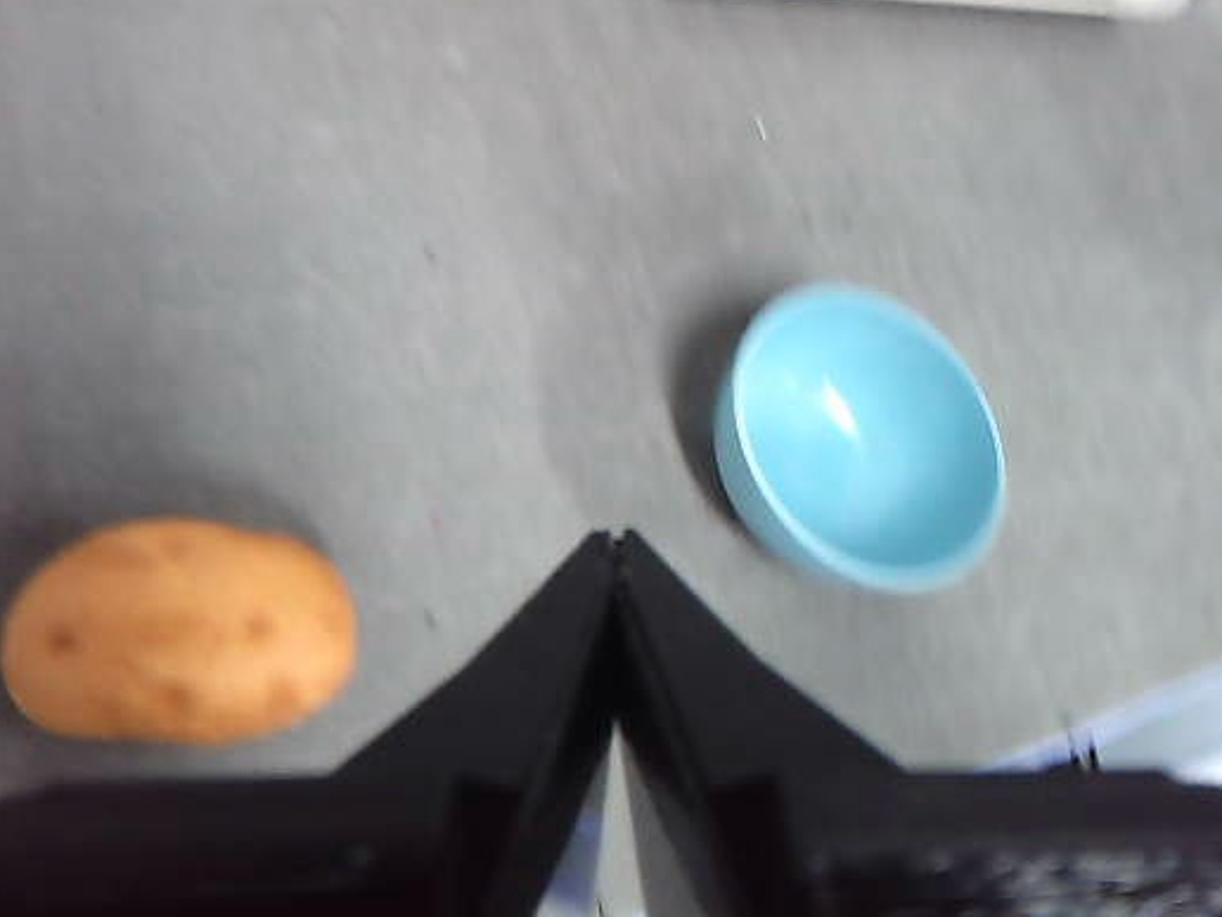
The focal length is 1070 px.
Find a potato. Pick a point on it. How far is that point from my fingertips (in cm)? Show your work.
Where the fingertips would meet: pixel (620, 608), depth ≈ 12.3 cm
Potato: pixel (176, 629), depth ≈ 28.6 cm
Forward = object depth − fingertip depth = 28.6 − 12.3 = 16.3 cm
Right of the fingertips ≈ -11.6 cm
Down from the fingertips ≈ 4.4 cm
Distance = √(forward² + right² + down²) = √(16.3² + (-11.6)² + 4.4²) = 20.5 cm
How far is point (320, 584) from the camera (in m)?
0.317
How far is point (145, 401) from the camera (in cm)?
36.6
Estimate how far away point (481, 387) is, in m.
0.416
